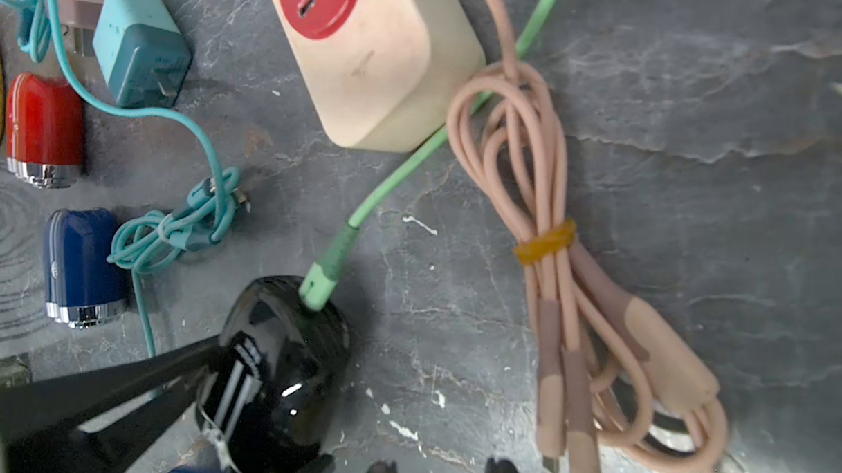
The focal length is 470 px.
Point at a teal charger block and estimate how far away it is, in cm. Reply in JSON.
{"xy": [143, 54], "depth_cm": 22.1}
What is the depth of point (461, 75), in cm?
12.7
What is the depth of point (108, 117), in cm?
30.0
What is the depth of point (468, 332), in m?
0.156
